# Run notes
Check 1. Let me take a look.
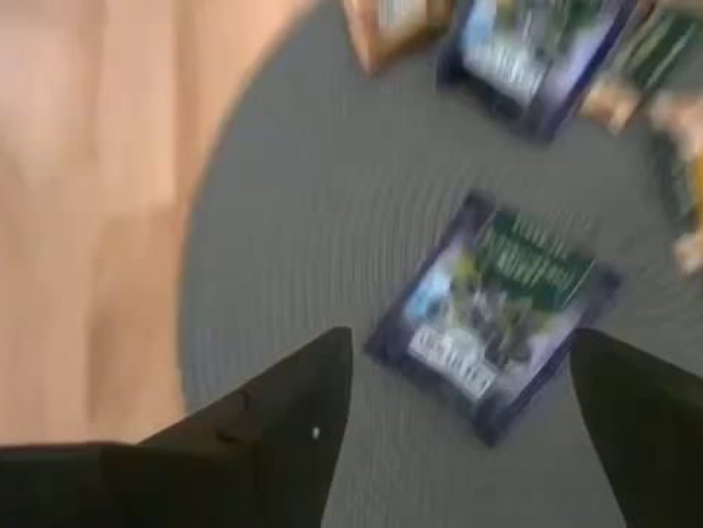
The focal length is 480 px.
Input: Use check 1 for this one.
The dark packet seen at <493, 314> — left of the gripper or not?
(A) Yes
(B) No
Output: (B) No
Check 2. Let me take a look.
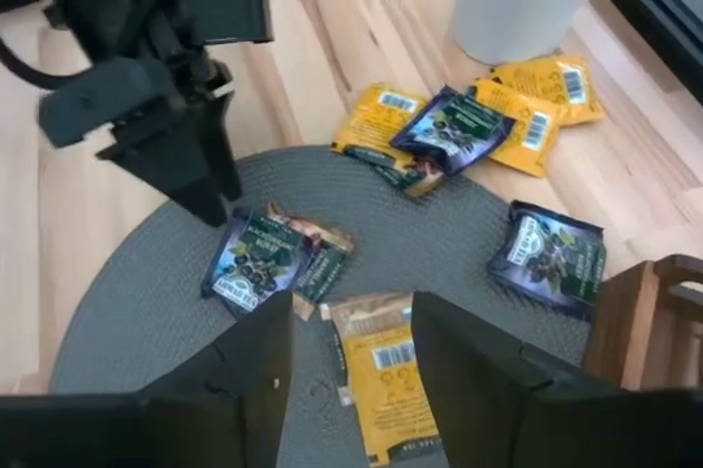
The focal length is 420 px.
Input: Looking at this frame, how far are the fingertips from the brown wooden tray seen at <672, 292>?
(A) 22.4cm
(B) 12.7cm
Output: (A) 22.4cm
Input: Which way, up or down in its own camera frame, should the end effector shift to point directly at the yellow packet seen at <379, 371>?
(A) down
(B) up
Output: (A) down
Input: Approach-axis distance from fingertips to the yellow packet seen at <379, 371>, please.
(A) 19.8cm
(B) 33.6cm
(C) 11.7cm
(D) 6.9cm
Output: (C) 11.7cm
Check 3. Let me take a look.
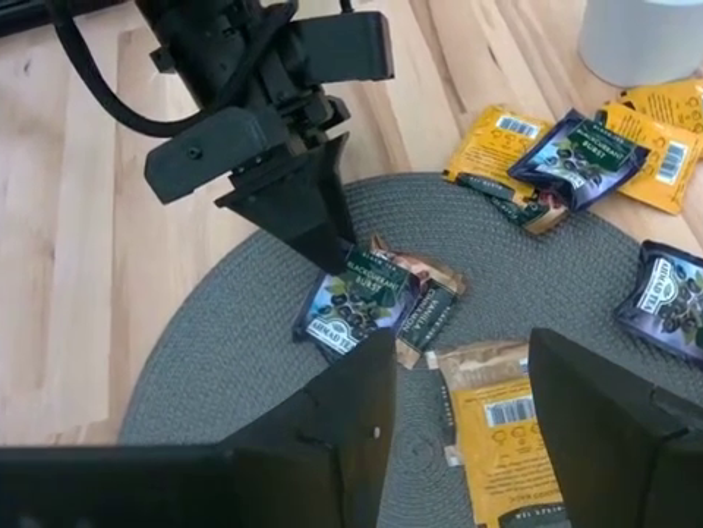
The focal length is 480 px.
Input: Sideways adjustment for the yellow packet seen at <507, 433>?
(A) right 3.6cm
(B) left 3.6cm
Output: (A) right 3.6cm
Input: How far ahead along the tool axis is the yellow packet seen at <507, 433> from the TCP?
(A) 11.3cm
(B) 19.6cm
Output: (A) 11.3cm
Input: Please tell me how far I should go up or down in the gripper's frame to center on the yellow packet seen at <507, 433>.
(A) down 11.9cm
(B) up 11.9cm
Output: (A) down 11.9cm
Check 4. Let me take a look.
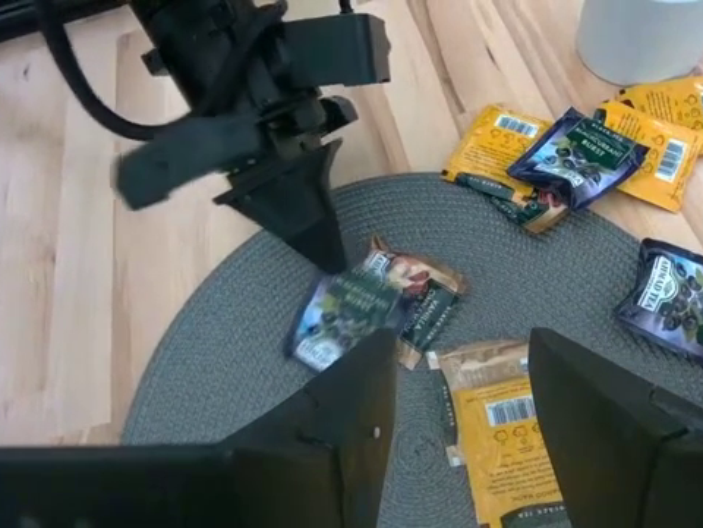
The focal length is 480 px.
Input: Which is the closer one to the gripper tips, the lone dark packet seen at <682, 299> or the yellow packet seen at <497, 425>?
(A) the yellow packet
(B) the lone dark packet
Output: (A) the yellow packet
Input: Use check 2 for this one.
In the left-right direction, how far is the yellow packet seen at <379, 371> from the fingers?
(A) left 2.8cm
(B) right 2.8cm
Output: (B) right 2.8cm
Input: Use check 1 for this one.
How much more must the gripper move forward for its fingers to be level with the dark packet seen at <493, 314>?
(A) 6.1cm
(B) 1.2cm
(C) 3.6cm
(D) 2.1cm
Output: (A) 6.1cm
